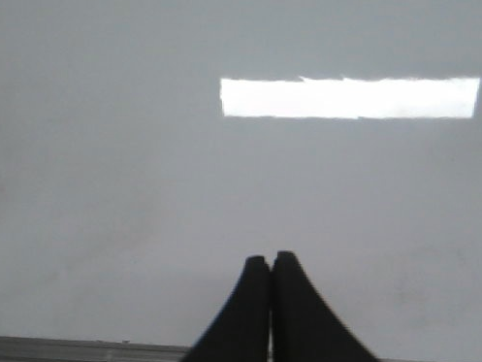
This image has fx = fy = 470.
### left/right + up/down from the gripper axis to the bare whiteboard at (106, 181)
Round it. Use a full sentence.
To center the bare whiteboard at (106, 181) on the tool axis, the gripper moves 10 centimeters to the left and 4 centimeters down.

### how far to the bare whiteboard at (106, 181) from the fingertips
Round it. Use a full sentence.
The straight-line distance between the gripper tips and the bare whiteboard at (106, 181) is 19 centimeters.

